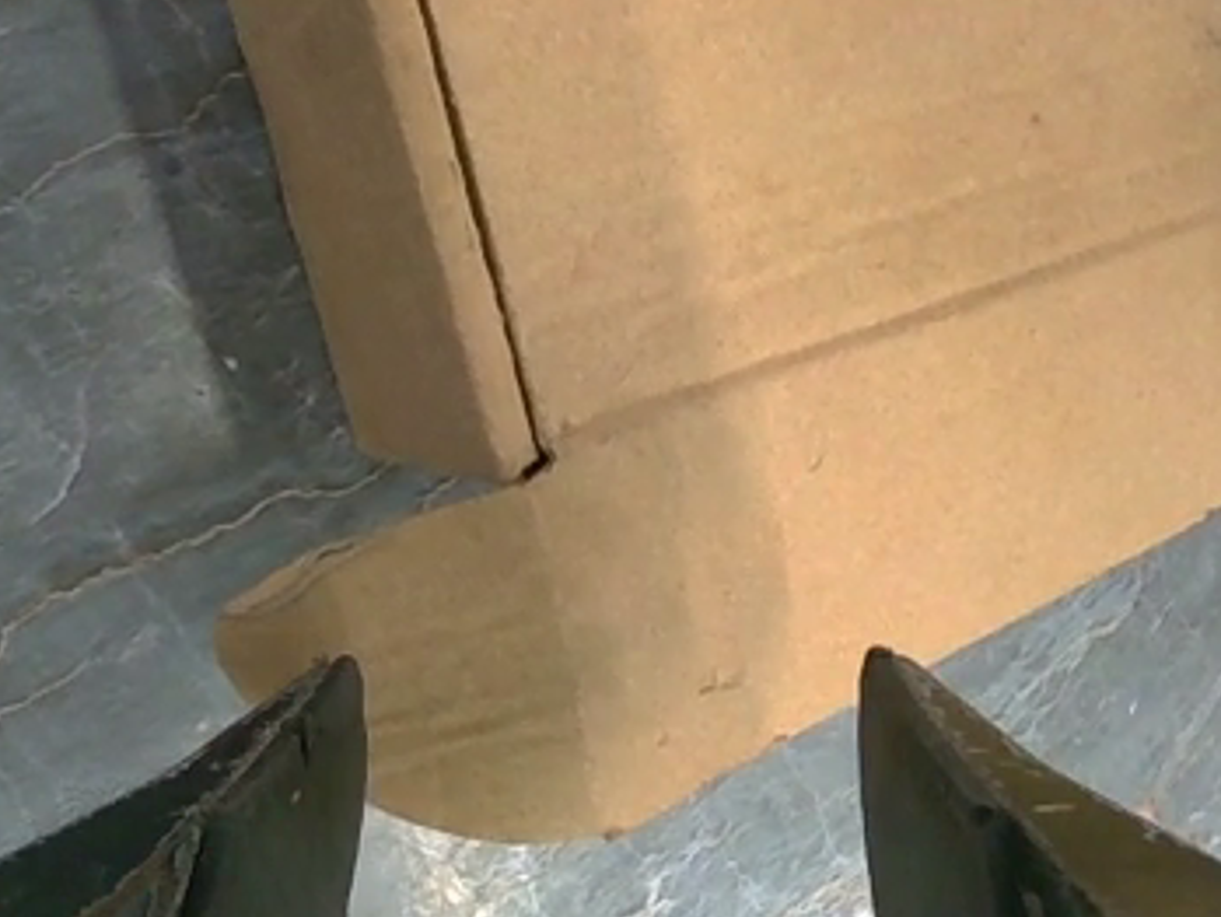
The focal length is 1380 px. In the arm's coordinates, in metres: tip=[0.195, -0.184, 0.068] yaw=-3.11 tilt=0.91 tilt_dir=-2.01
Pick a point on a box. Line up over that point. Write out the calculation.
Box: at (851, 117)
Spot straight below the gripper: (559, 676)
Offset right in the picture ≈ 0.038 m
Offset up in the picture ≈ 0.065 m
Picture right, in the arm's axes = (cos(yaw), sin(yaw)) = (cos(-3.11), sin(-3.11)) = (-1.000, -0.032)
Picture up, in the arm's axes = (-sin(yaw), cos(yaw)) = (0.032, -1.000)
Move = offset right × picture right + offset up × picture up = 0.038 × (-1.000, -0.032) + 0.065 × (0.032, -1.000) = (-0.036, -0.066) m
Goal = tip + move = (0.195, -0.184) + (-0.036, -0.066) = (0.159, -0.250) m
Distance to move = √((-0.036)² + (-0.066)²) = 0.075 m
Lined up to begin with (within 0.02 m)? 0.075 ≥ 0.02, so no
